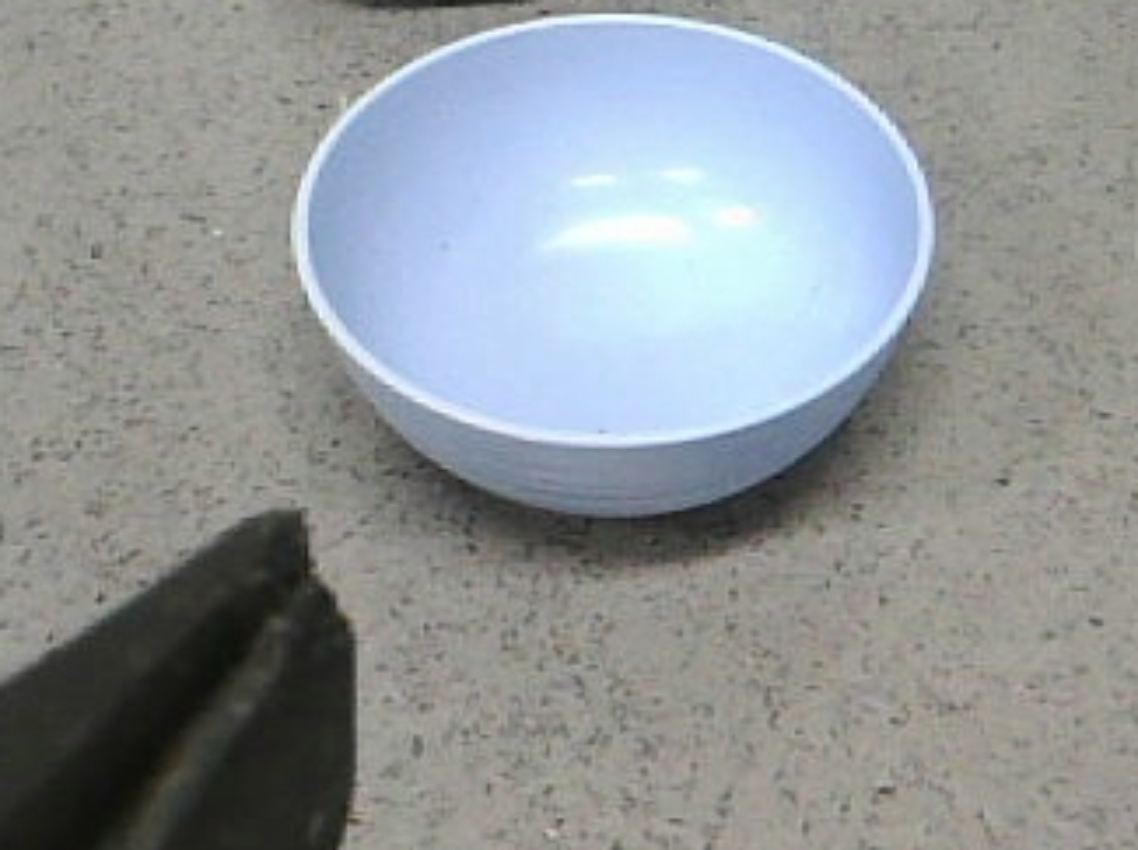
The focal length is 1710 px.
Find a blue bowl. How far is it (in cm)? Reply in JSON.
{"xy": [618, 253], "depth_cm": 40.9}
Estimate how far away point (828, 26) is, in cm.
49.7
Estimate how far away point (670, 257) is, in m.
0.410
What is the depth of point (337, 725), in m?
0.107
